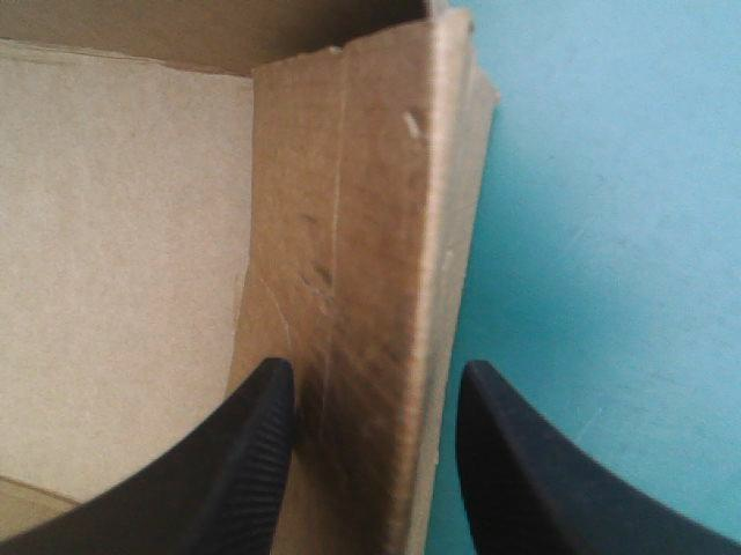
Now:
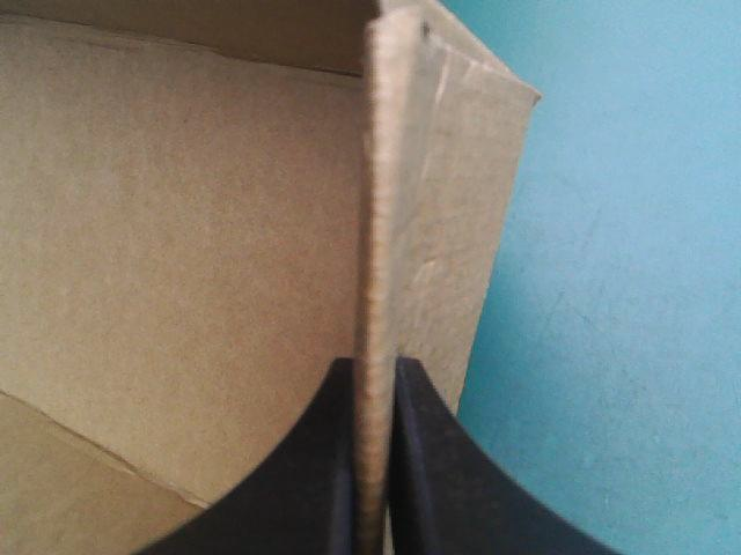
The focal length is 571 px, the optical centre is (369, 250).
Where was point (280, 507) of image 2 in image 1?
on the gripper
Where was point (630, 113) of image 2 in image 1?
out of view
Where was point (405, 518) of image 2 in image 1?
on the gripper
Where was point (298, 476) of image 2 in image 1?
on the gripper
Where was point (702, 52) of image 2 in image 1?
out of view
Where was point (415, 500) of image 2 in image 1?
on the gripper
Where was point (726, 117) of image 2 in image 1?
out of view
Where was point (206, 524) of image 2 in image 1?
on the gripper
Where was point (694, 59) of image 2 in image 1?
out of view
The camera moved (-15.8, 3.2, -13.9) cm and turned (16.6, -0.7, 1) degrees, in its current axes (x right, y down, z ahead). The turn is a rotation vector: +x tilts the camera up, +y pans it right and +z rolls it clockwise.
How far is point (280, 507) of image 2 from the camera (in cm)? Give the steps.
Same point in image 1: it moves with the camera, so can't triangulate
Depth by eye ≈ 6.8 cm
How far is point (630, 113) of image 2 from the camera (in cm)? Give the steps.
Same point in image 1: out of view, so can't triangulate
Depth by eye ≈ 34.3 cm
